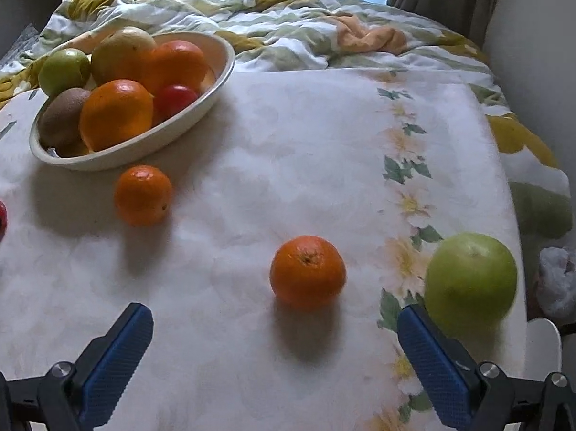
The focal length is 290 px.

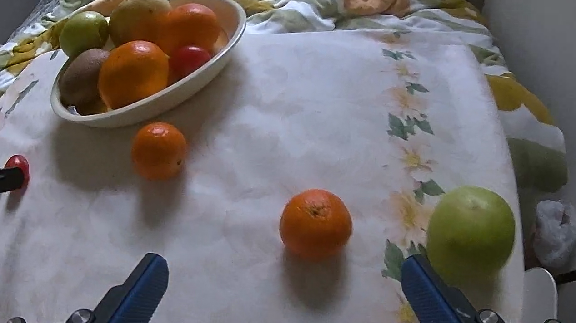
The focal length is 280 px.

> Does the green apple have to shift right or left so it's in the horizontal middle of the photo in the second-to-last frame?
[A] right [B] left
[B]
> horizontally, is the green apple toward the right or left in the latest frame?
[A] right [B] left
[A]
